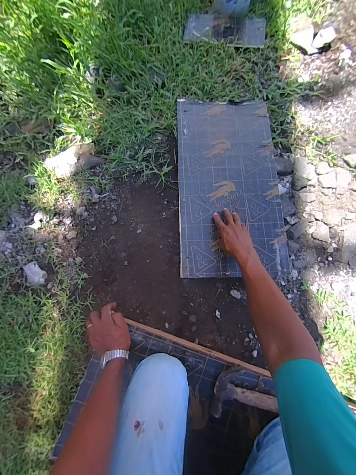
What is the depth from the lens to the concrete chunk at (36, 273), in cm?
60.4
